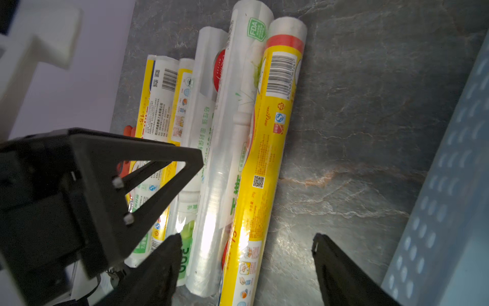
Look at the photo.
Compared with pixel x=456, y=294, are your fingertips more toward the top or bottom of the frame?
top
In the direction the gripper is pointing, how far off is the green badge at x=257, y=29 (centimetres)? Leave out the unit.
14.8
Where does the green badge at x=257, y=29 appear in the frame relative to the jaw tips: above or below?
above
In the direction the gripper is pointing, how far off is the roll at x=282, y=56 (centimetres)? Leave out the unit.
11.8
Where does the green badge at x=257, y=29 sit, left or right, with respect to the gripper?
right
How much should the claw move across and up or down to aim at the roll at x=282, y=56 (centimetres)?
right by 3.4, up by 8.9
